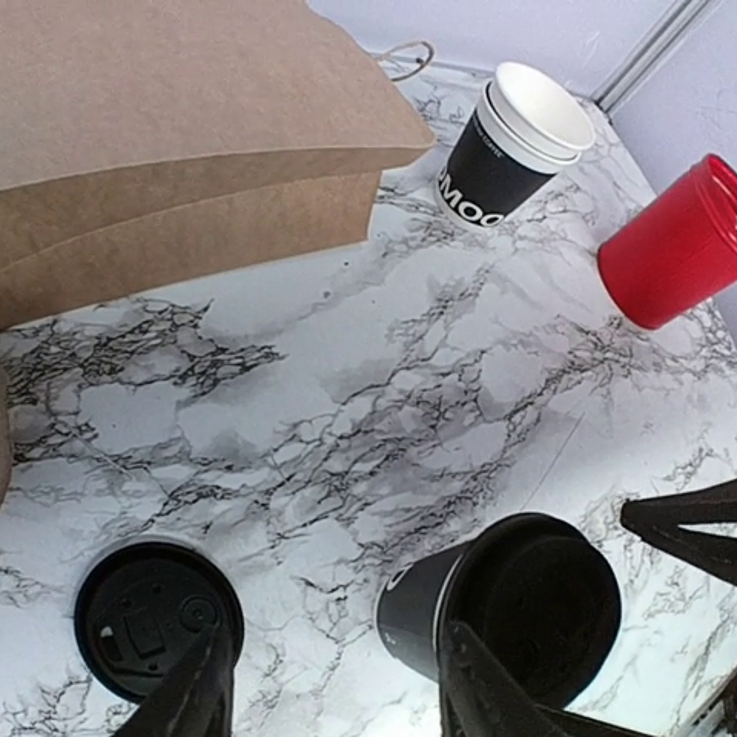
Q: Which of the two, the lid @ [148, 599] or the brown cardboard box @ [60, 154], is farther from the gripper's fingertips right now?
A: The brown cardboard box.
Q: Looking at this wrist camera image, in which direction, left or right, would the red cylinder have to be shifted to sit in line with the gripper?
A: Left.
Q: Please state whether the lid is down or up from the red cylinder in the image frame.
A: Down.
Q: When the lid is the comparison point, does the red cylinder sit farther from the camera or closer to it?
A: Farther.
